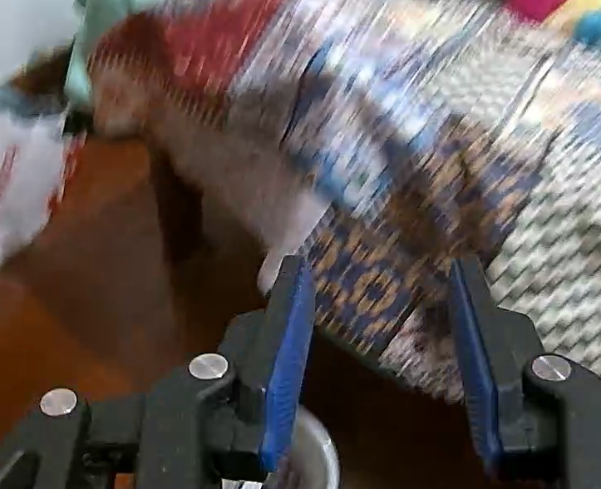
Measured in 3D, the distance from the spot at pixel (88, 218) to the spot at pixel (335, 446) is 58 cm.
The spot at pixel (347, 380) sits 79 cm from the camera.
Looking at the spot at pixel (599, 46) and the spot at pixel (87, 215), what sits nearer the lens is the spot at pixel (599, 46).
The distance between the camera and the spot at pixel (335, 446) comes out to 73 cm.
The depth of the spot at pixel (181, 243) is 83 cm.
From the camera's viewpoint, the farther of the spot at pixel (88, 218) and the spot at pixel (294, 195) is the spot at pixel (88, 218).
